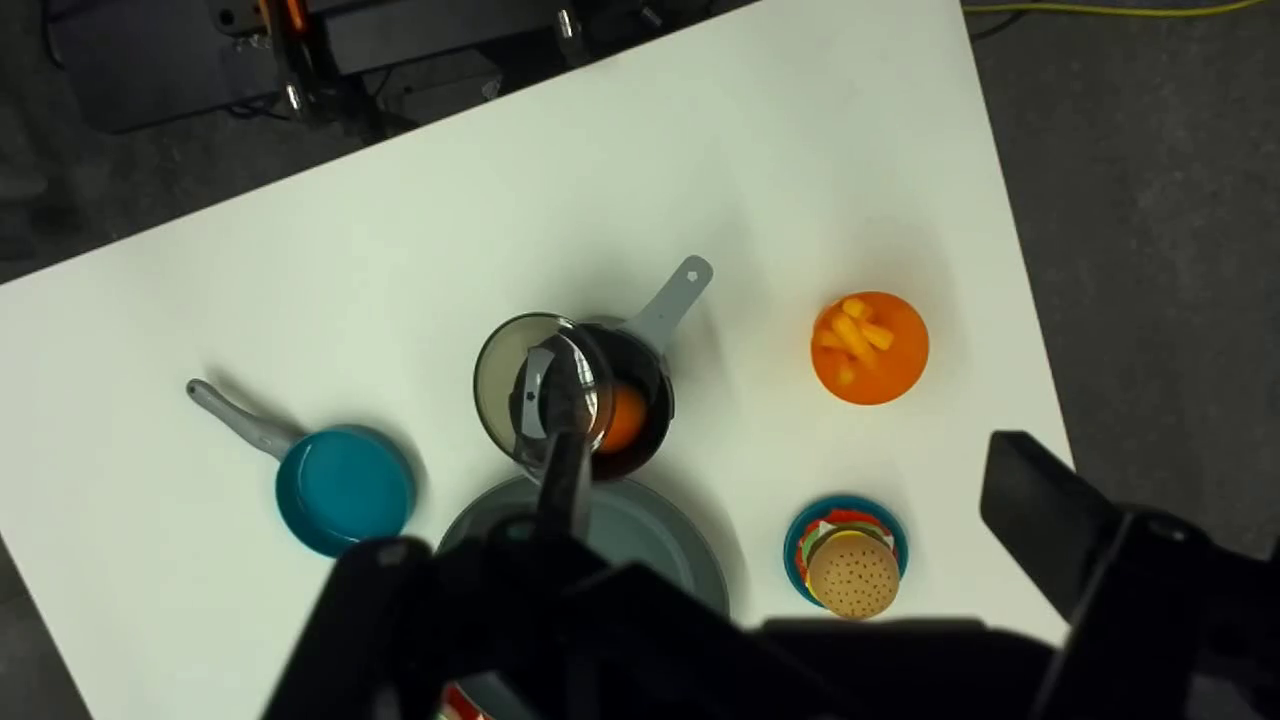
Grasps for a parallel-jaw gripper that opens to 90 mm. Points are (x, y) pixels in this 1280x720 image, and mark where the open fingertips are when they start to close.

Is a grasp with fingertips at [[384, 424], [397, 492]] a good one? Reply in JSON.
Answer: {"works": false, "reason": "finger_hits_object"}

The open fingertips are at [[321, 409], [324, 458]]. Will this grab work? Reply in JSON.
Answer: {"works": true}

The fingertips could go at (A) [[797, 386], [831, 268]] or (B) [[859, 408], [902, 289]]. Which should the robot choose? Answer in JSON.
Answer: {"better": "B", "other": "slips"}

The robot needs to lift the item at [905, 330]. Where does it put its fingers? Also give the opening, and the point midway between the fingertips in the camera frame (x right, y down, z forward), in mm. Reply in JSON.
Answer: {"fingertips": [[819, 389], [901, 293]], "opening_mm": 90, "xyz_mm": [158, -16, 536]}

